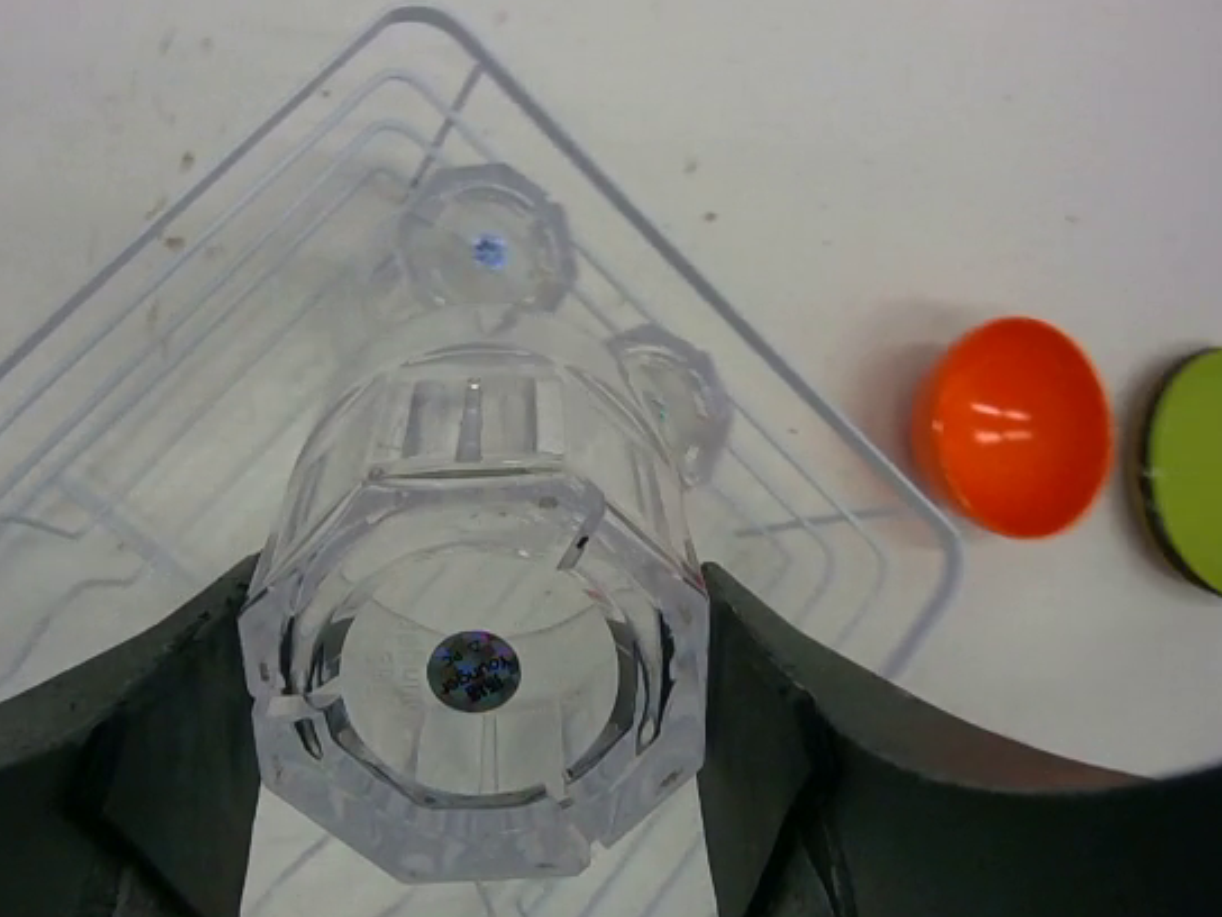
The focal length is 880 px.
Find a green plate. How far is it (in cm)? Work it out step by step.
Pixel: (1187, 441)
Edges: (1186, 360), (1186, 574)
Span in pixels = 574 − 360 = 214 px
Actual span ≈ 12.6 cm
Depth = focal length × actual span / span in pixels = 880 × 12.6 / 214 = 51.8 cm
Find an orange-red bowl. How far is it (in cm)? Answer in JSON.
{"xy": [1014, 430], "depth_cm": 46.9}
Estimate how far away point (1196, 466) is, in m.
0.52
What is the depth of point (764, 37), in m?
0.47
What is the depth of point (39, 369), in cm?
36.1
